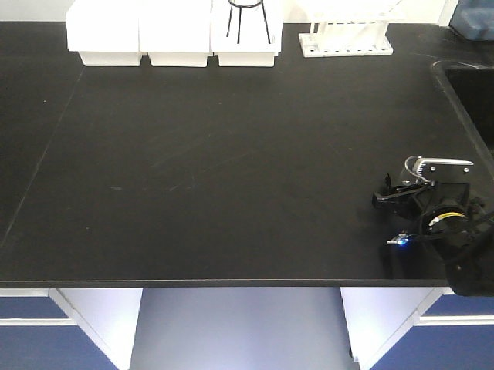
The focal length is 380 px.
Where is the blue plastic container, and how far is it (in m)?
(474, 19), 0.954 m
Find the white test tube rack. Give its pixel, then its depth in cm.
(346, 28), 92.1 cm
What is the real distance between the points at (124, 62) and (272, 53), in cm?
34.7
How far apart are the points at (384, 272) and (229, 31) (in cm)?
73.2
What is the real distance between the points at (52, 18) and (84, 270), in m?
0.795
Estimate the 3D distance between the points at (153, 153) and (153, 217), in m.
0.151
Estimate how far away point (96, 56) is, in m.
0.882
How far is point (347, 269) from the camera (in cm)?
56.8
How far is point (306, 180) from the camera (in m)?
0.675
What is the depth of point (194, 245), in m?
0.592
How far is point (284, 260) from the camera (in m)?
0.575
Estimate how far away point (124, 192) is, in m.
0.657
